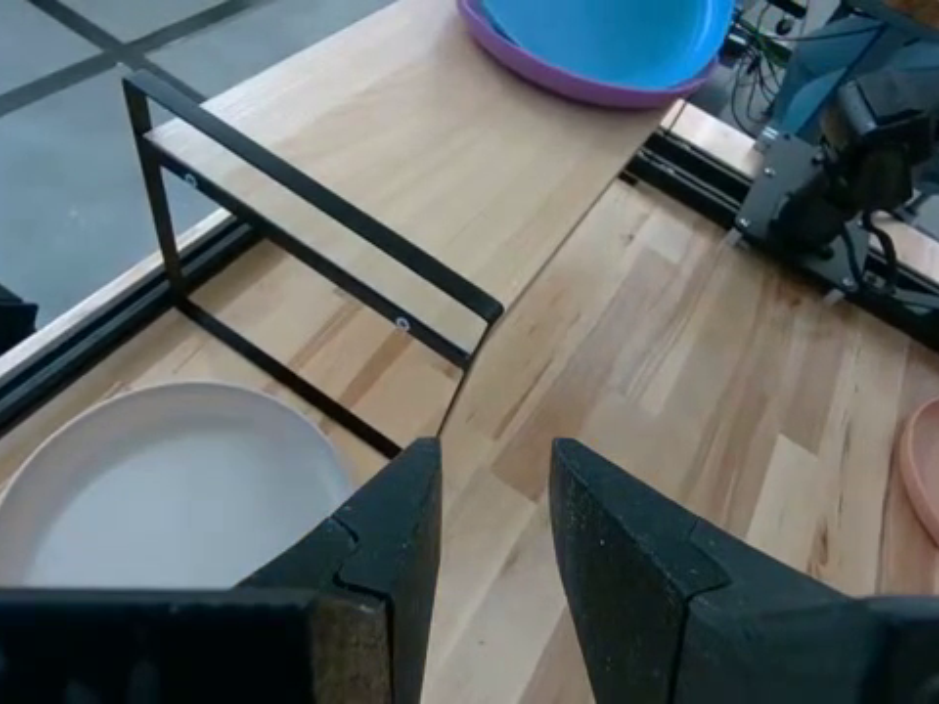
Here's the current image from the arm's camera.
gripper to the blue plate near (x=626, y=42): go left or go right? Right.
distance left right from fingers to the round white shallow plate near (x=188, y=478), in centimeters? Left: 16.0 cm.
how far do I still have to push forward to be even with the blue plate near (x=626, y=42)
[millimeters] 374 mm.
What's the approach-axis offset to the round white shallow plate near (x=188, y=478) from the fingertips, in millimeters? 224 mm.
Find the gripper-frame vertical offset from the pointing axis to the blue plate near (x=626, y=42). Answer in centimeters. Up: 11.0 cm.
